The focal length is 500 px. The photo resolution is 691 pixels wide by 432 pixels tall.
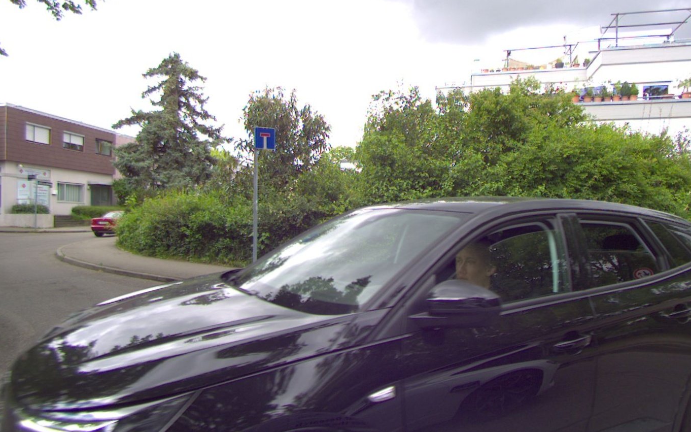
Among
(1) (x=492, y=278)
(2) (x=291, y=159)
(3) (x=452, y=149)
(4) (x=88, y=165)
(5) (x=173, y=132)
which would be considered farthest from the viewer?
(4) (x=88, y=165)

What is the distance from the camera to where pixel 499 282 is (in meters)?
3.43

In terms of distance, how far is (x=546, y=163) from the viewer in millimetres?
10331

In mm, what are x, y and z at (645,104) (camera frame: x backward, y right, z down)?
(-17886, 10828, -3848)

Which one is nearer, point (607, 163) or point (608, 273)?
point (608, 273)

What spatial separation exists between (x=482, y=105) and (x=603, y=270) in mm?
9497

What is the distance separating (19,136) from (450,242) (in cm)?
3463

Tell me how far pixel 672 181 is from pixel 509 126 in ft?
14.2

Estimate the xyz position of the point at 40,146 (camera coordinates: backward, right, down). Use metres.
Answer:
(-32.64, -19.77, -4.31)

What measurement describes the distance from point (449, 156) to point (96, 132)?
3387 cm

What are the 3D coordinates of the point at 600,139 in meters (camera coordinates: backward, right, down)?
(-10.71, 5.51, -1.59)

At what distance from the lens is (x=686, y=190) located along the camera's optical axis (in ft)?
36.5

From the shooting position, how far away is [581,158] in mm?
10549

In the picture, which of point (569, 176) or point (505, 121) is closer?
point (569, 176)

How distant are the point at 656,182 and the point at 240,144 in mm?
11064

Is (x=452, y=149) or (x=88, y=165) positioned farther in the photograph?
(x=88, y=165)

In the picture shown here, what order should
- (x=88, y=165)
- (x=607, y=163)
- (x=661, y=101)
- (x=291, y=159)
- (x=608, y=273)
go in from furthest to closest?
1. (x=88, y=165)
2. (x=661, y=101)
3. (x=291, y=159)
4. (x=607, y=163)
5. (x=608, y=273)

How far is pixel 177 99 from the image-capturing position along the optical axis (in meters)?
23.0

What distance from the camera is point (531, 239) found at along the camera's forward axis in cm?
253

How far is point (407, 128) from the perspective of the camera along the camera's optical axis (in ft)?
38.6

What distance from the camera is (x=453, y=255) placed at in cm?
389

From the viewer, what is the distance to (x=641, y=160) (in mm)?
11655

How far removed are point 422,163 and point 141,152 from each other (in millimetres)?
14426
